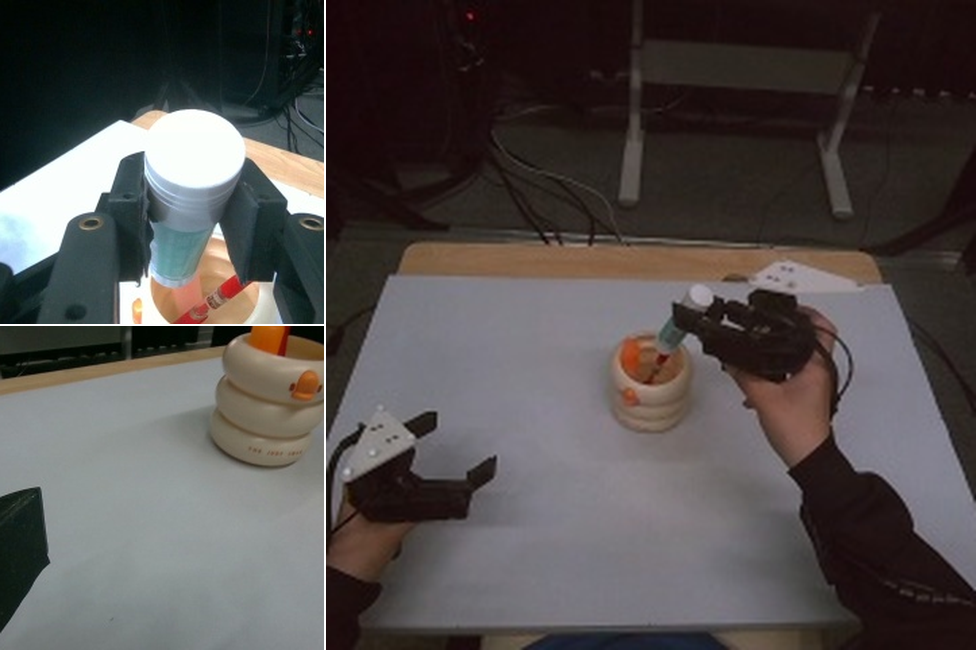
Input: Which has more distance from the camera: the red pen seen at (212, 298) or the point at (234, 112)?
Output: point at (234, 112)
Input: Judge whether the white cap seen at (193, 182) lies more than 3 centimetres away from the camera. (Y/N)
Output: Y
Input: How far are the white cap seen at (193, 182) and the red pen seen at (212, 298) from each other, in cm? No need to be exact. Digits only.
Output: 18
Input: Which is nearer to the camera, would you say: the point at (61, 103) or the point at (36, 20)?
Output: point at (36, 20)
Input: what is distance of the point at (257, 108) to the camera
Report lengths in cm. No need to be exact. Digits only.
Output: 168
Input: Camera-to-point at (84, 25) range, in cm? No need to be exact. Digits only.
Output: 110
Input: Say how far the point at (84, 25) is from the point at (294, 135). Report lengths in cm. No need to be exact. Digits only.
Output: 116
